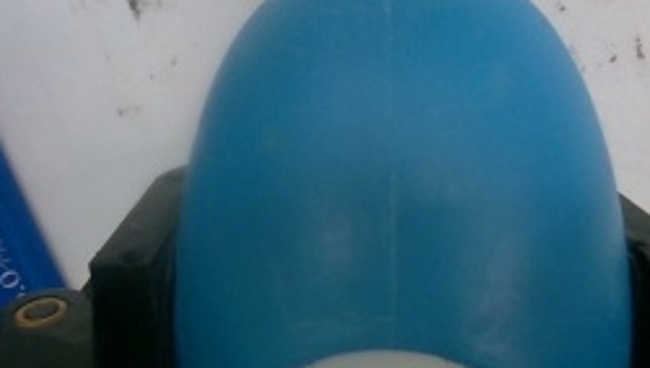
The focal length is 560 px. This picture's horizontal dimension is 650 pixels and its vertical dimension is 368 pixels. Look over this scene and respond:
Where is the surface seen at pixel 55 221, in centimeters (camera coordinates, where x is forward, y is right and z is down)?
(24.5, -11.8, 1.6)

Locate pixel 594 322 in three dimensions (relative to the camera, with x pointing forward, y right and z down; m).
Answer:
(0.071, 0.034, 0.017)

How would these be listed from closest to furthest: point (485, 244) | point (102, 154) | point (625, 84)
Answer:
point (485, 244), point (625, 84), point (102, 154)

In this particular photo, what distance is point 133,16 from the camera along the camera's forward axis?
21.4 cm

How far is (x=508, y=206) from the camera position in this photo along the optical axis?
0.069 m

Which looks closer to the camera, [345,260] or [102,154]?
[345,260]

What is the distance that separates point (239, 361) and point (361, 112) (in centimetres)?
3.4

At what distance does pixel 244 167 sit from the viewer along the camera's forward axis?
0.074 metres

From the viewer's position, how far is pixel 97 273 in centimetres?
7.3

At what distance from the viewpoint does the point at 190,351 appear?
0.074 meters

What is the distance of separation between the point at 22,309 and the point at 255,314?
29mm

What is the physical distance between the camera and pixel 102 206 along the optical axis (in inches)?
9.46

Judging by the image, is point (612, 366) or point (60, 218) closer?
point (612, 366)

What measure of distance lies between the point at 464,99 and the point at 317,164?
2.1cm

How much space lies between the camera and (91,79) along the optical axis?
223 mm

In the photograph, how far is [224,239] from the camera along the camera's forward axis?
2.86 inches
